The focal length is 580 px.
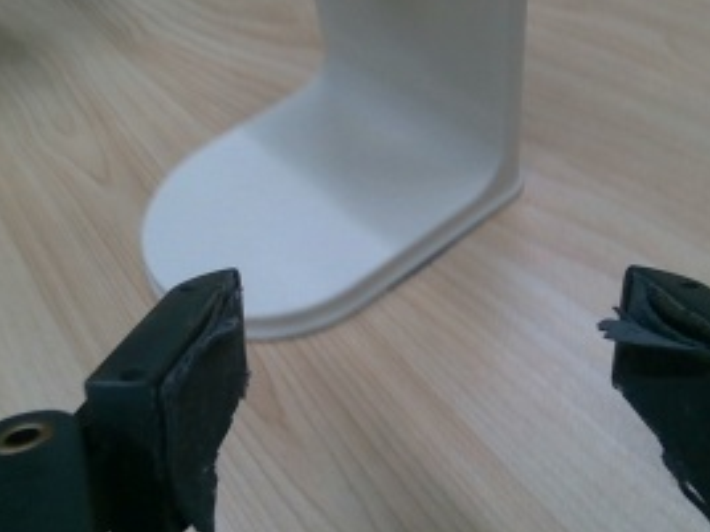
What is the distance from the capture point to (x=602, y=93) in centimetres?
23.5

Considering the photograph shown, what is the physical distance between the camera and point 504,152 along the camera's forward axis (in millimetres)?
188

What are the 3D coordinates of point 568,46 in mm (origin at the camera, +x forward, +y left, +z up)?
(260, -98, 102)

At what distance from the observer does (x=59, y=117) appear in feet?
0.938

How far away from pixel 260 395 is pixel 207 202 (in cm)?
7.9

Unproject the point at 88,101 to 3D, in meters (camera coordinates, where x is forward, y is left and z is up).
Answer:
(0.291, 0.132, 0.082)

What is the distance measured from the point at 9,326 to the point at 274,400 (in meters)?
0.104

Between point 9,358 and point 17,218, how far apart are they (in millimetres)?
73

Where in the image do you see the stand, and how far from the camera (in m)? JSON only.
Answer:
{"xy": [351, 194], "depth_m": 0.203}

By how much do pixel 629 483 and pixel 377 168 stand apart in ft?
0.419

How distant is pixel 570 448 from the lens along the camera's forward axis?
14.6 centimetres

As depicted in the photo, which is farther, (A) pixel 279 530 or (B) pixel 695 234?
(B) pixel 695 234

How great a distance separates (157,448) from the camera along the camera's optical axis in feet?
0.223

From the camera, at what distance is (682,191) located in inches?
7.66

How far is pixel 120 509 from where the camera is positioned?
7.0 centimetres

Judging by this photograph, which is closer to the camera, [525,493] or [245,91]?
[525,493]

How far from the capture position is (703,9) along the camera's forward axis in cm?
26.3

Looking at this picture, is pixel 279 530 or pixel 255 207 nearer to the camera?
pixel 279 530
